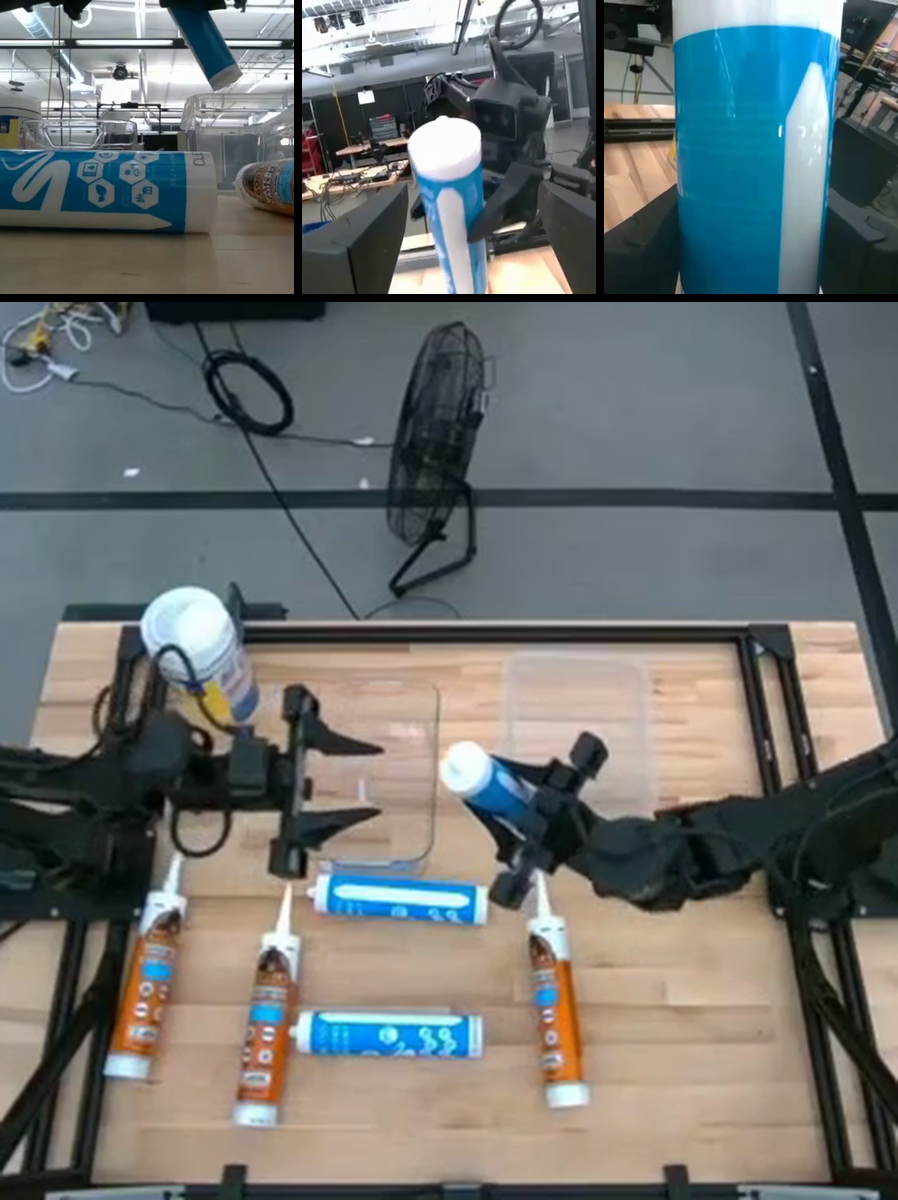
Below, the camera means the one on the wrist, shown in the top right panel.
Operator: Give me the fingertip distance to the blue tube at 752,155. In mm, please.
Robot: 42 millimetres
